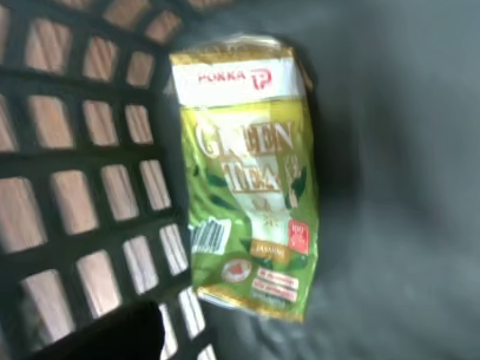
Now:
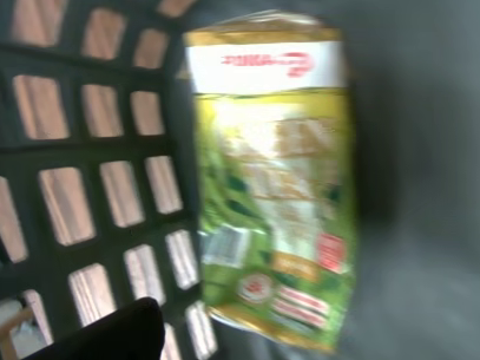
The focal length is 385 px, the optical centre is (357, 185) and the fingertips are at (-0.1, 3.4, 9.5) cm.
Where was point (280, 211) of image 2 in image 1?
[254, 203]
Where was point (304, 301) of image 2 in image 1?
[279, 279]
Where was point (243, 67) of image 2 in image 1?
[217, 82]
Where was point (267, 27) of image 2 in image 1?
[234, 48]
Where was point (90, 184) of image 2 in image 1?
[93, 184]
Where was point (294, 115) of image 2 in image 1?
[261, 120]
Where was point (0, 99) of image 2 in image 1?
[18, 116]
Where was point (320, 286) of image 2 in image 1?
[290, 266]
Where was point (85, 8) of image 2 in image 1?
[83, 38]
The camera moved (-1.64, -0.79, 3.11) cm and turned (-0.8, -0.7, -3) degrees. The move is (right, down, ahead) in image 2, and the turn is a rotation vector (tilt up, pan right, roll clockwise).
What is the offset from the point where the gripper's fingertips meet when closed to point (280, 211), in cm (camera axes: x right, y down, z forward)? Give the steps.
Same point in image 1: (254, 203)
Lens distortion: small
Corrected for the turn = (254, 203) rotated by (0.8, 0.7, 3) degrees = (258, 192)
Shift in x = 258 - 280 = -22 px
Pixels from centre = 258 - 357 = -99 px
Depth = (focal length * move right - pixels from centre * move ahead) / shift = (385 * (-1.64) - (-99) * 3.11) / (-22) = (-631.4 - (-307.89)) / (-22) = -323.51 / (-22) = 14.7 cm
Right of the camera = (x - centre x) * depth / focal length = (280 - 357) * 14.7 / 385 = -2.9 cm
Down from the camera = (y - centre y) * depth / focal length = (211 - 185) * 14.7 / 385 = 1.0 cm
Offset = (right, down, depth) - fingertips = (-2.9, 1.0, 14.7) - (-0.1, 3.4, 9.5) = (-2.8, -2.4, 5.2) cm
Between the fingers? no
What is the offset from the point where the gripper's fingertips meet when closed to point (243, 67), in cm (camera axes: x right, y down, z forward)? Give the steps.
Same point in image 1: (217, 82)
Lens distortion: small
Corrected for the turn = (217, 82) rotated by (0.8, 0.7, 3) degrees = (227, 70)
Shift in x = 227 - 243 = -16 px
Pixels from centre = 227 - 357 = -130 px
Depth = (focal length * move right - pixels from centre * move ahead) / shift = (385 * (-1.64) - (-130) * 3.11) / (-16) = (-631.4 - (-404.3)) / (-16) = -227.1 / (-16) = 14.2 cm
Right of the camera = (x - centre x) * depth / focal length = (243 - 357) * 14.2 / 385 = -4.2 cm
Down from the camera = (y - centre y) * depth / focal length = (67 - 185) * 14.2 / 385 = -4.4 cm
Offset = (right, down, depth) - fingertips = (-4.2, -4.4, 14.2) - (-0.1, 3.4, 9.5) = (-4.1, -7.8, 4.7) cm
Between the fingers? no
